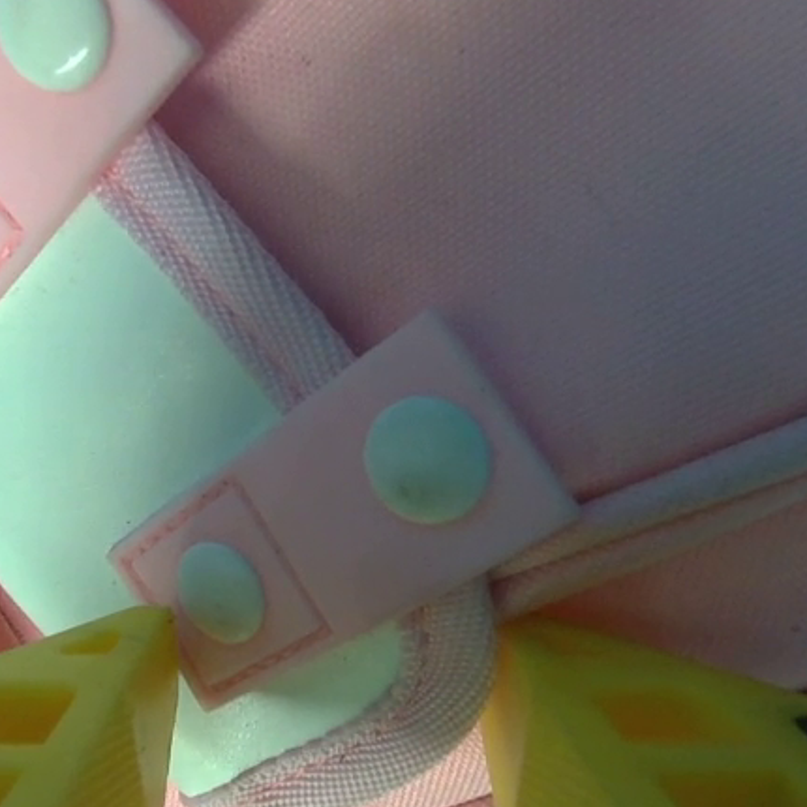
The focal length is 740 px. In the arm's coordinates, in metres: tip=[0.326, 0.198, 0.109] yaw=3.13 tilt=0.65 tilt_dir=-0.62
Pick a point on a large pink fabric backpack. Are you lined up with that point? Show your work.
Large pink fabric backpack: at (610, 141)
Where the gripper would land if it went straight down: (327, 642)
Offset right in the picture ≈ 0.032 m
Offset up in the picture ≈ 0.058 m
Picture right, in the arm's axes = (cos(yaw), sin(yaw)) = (cos(3.13), sin(3.13)) = (-1.000, 0.012)
Picture up, in the arm's axes = (-sin(yaw), cos(yaw)) = (-0.012, -1.000)
Move = offset right × picture right + offset up × picture up = 0.032 × (-1.000, 0.012) + 0.058 × (-0.012, -1.000) = (-0.033, -0.058) m
New position = tip + move = (0.326, 0.198) + (-0.033, -0.058) = (0.293, 0.140) m
Length of the move = √((-0.033)² + (-0.058)²) = 0.067 m
Lined up (within 0.02 m)? 0.067 ≥ 0.02, so no
